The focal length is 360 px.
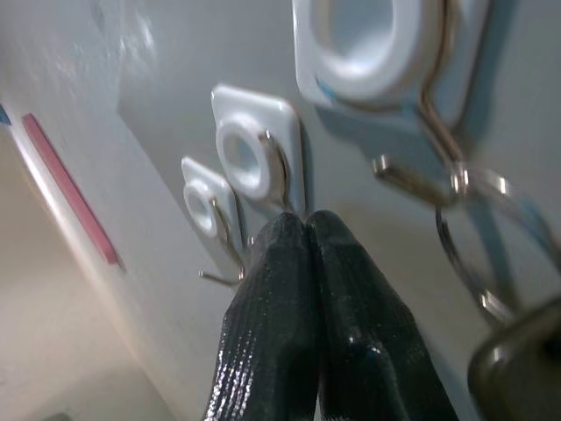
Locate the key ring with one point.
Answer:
[460, 220]

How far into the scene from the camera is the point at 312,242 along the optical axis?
8.4cm

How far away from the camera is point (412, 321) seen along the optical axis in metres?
0.065

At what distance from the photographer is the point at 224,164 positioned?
0.444ft

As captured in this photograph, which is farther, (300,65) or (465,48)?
(300,65)

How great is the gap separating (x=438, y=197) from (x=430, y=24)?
0.115ft

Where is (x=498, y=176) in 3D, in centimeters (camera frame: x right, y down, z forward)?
(4.2, -0.6, 6.7)

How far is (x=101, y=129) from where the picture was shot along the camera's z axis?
27.9cm

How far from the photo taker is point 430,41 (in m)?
0.062

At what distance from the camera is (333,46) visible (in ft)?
0.257

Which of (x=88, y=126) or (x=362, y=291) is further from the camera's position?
(x=88, y=126)

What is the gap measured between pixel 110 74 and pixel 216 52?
12.5cm

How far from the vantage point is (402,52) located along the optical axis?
2.54 inches

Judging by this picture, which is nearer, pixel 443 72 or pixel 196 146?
pixel 443 72

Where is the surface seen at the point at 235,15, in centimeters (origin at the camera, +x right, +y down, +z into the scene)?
(-1.3, -5.7, 10.5)

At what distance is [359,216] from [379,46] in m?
0.049

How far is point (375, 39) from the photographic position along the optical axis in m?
0.070

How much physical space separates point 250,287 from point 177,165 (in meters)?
0.145
